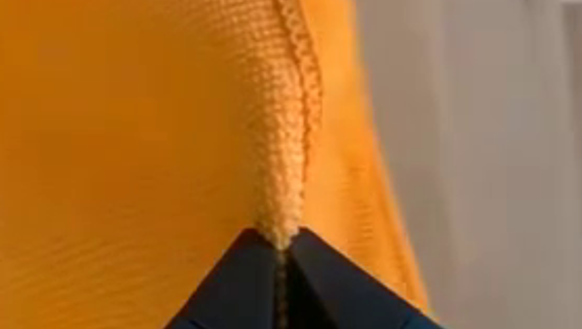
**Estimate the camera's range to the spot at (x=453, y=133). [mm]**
Maybe 195mm.

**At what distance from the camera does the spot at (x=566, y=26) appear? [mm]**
About 209mm.

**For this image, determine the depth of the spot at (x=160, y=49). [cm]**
It's roughly 14cm from the lens.

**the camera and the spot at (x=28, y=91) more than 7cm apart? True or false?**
true

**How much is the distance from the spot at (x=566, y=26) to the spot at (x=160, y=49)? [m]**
They're about 0.13m apart.

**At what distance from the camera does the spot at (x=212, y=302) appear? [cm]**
It's about 8cm away.

